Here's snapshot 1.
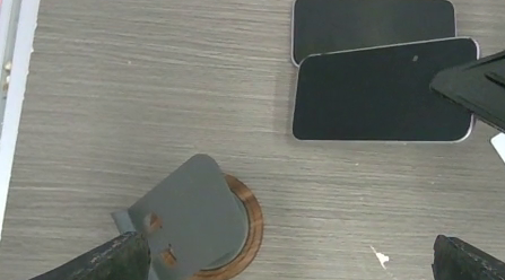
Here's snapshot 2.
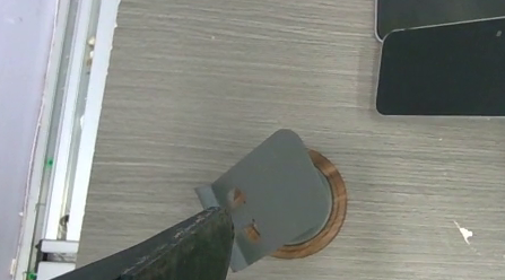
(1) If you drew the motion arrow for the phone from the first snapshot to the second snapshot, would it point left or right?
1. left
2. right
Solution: 2.
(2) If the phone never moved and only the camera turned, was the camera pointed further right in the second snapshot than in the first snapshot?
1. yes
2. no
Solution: 2.
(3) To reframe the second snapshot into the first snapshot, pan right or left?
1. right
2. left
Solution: 1.
